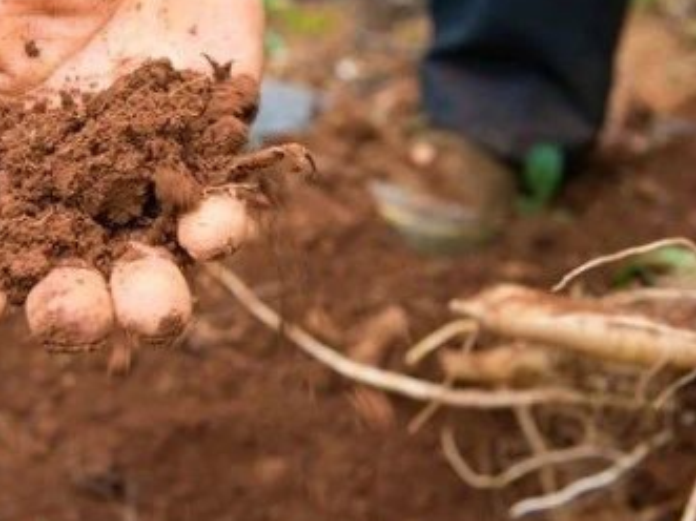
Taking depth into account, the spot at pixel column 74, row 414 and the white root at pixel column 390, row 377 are 16 cm apart.
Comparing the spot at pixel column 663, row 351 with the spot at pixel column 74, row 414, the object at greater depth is the spot at pixel column 74, row 414.
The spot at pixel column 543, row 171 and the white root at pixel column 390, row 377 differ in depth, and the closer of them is the white root at pixel column 390, row 377.
